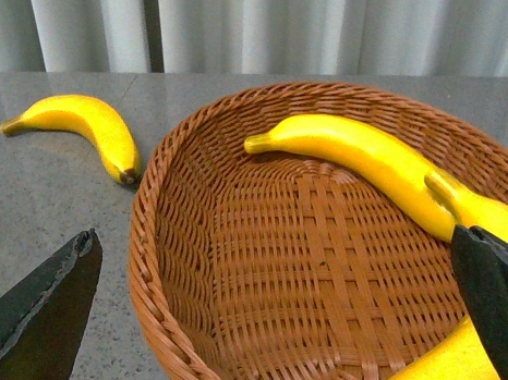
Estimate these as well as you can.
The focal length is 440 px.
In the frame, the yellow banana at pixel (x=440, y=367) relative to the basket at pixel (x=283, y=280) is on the right.
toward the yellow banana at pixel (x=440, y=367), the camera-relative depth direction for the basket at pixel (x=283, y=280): closer
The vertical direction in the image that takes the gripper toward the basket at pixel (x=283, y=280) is down.
